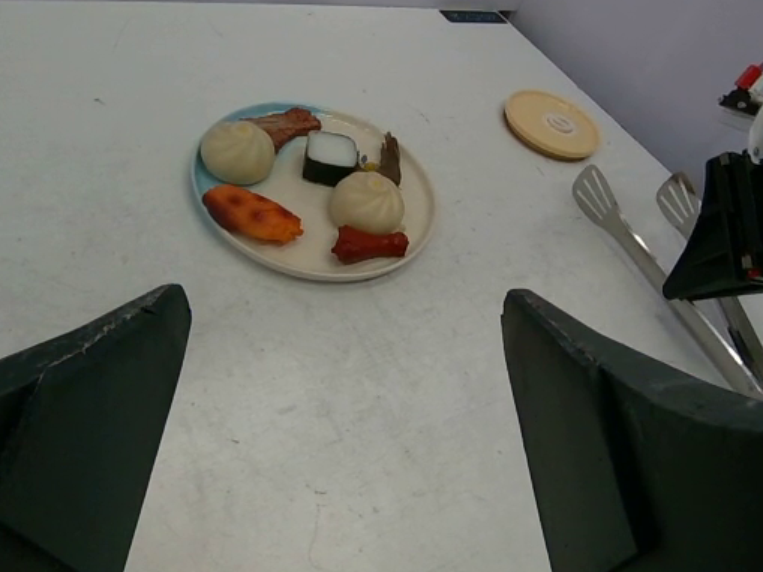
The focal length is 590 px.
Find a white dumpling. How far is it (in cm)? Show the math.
Position in the image: (236, 147)
Endpoints: (201, 153), (275, 153)
Size in pixels = 275 - 201 = 74 px
Physical size: about 5.7 cm
Distance = focal length * physical size / size in pixels = 590 * 5.7 / 74 = 45.4 cm
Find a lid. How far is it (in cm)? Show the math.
Position in the image: (546, 120)
Endpoints: (507, 103), (596, 147)
Size in pixels = sqrt((596 - 507)^2 + (147 - 103)^2) = 99 px
Physical size: about 11.1 cm
Distance = focal length * physical size / size in pixels = 590 * 11.1 / 99 = 66.2 cm
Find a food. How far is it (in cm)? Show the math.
Position in the image: (240, 210)
Endpoints: (203, 196), (299, 234)
Size in pixels = sqrt((299 - 203)^2 + (234 - 196)^2) = 103 px
Physical size: about 7.7 cm
Distance = focal length * physical size / size in pixels = 590 * 7.7 / 103 = 44.1 cm
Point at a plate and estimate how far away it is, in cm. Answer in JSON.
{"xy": [306, 258], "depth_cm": 44.5}
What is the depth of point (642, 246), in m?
0.571
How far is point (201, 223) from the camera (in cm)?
44.7
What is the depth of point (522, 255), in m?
0.521
